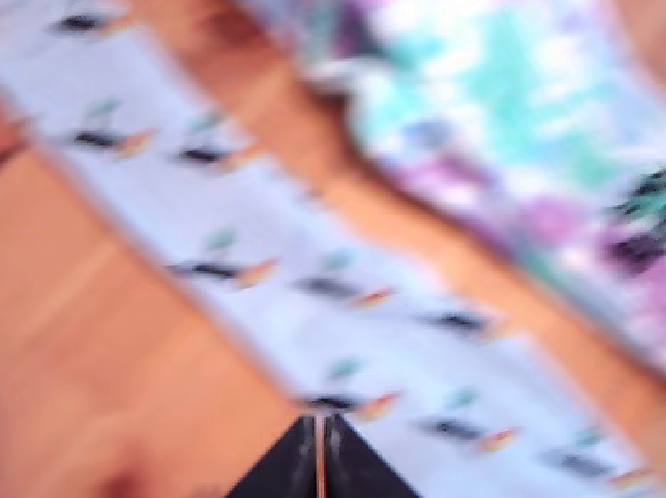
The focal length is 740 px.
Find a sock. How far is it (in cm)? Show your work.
Position in the image: (356, 329)
Endpoints: (273, 373), (380, 247)
Size in pixels = √((380 - 273)² + (373 - 247)²) = 165 px
Physical size ≈ 5.9 cm
Distance from the camera = focal length × physical size / size in pixels = 740 × 5.9 / 165 = 26.5 cm
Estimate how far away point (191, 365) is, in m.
0.262
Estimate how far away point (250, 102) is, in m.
0.282
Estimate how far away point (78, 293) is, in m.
0.266
